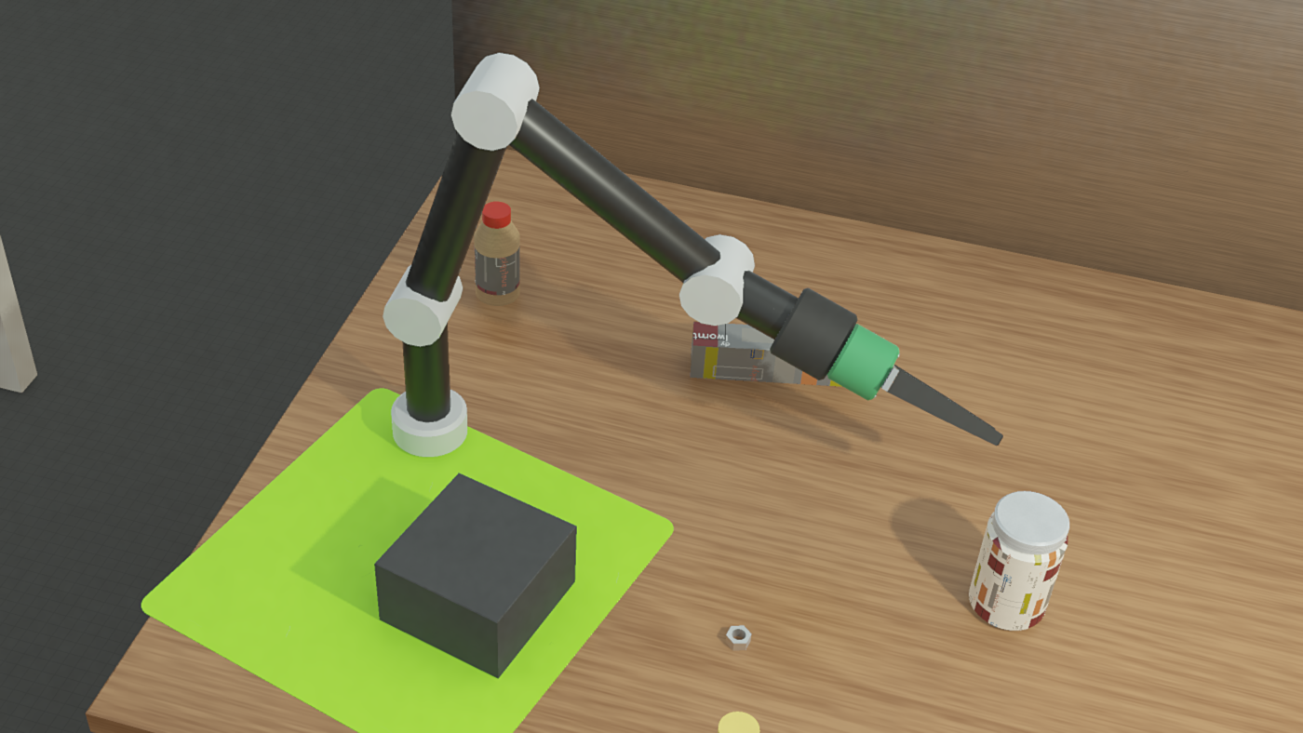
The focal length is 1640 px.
[request] Give me the range from the camera to the box at pixel (476,574). Tell me briefly.
[reply] Maybe 1.38 m.
[request] whether the bottle at pixel (497,257) is farther from the viewer than the nut at pixel (738,633)
True or false?
[reply] true
[request] Could you check if point (547,611) is closer to the camera than 2 m? True or false?
[reply] true
